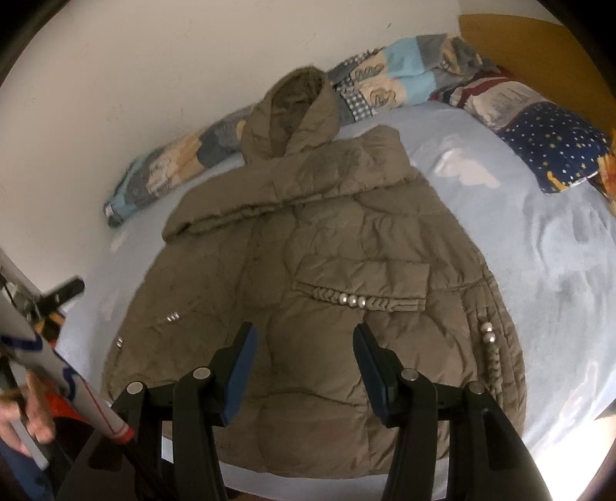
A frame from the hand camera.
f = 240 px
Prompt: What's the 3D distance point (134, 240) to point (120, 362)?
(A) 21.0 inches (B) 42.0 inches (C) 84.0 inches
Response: (A) 21.0 inches

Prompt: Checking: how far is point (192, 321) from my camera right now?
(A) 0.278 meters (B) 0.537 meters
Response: (A) 0.278 meters

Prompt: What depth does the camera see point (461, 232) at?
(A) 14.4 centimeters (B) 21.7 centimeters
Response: (B) 21.7 centimeters

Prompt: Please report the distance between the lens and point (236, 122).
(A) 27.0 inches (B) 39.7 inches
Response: (A) 27.0 inches

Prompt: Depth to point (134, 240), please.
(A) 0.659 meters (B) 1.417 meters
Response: (A) 0.659 meters

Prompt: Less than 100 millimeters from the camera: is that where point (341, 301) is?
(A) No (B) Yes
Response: (A) No

